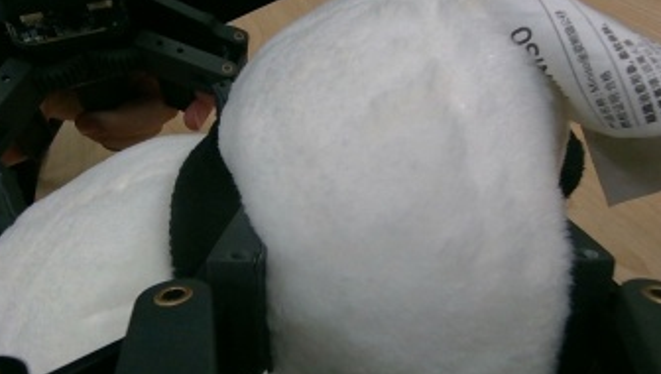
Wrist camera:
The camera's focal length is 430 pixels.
Question: How long would a straight line from the spot at pixel 268,148 to the spot at pixel 359,164 be? [cm] A rough figure will do. Number only.
Answer: 2

Question: How far off is the spot at pixel 418,58 from whoever took this picture? [cm] A rough figure will do. Number only.
Answer: 7

Question: Range to the spot at pixel 268,148? [cm] A rough figure will do. Number only.
Answer: 8

Question: Estimate the distance from the camera to the spot at pixel 443,97. [cm] A rough figure will do. Number only.
Answer: 7

Question: How far away does the spot at pixel 575,63 sit from the point where this was shot? [cm] A rough figure will do. Number only.
Answer: 6

Question: Distance of the spot at pixel 359,164 from camera < 5 cm? (Y/N)
Answer: N.

Question: What depth does the camera see the spot at pixel 341,369 at? [cm] A rough figure will do. Number only.
Answer: 7

Question: Guess how far the spot at pixel 337,130 is from the lens. [cm] A rough figure will do. Number only.
Answer: 7

